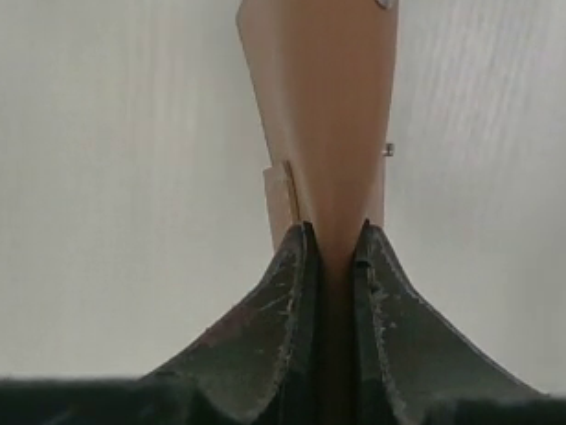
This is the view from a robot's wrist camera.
Can you estimate how far the surface at x=8, y=109 is from the surface at x=87, y=289?
They're about 6.8 cm apart.
Can you estimate how far the surface at x=103, y=293 is from the surface at x=59, y=264?
They're about 1.8 cm apart.
Can you estimate how far the surface at x=443, y=352 is from the surface at x=230, y=164?
They're about 16.8 cm apart.
Looking at this photo, what's the depth of the surface at x=87, y=289?
About 26.4 cm from the camera.
How much distance separates the camera from the surface at x=103, y=293?
I'd estimate 26.5 cm.
Has the surface at x=59, y=264 got more than 50 cm of space between it and the camera? Write 1 for yes and 0 for no.
0
Where along the depth axis is the surface at x=79, y=219, counting from the camera?
Maybe 25.4 cm.
The surface at x=8, y=109: more than 11 cm from the lens or not? Write 1 for yes and 0 for no.
1
